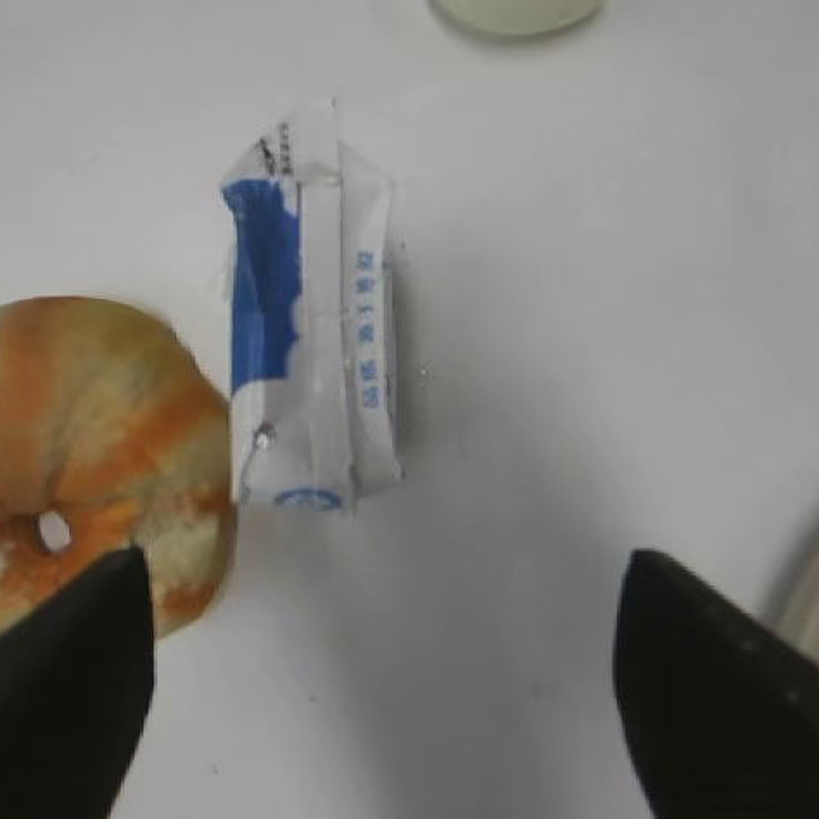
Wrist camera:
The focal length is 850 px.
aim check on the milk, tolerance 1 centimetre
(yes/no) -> No.
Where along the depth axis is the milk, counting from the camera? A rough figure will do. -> About 16 centimetres.
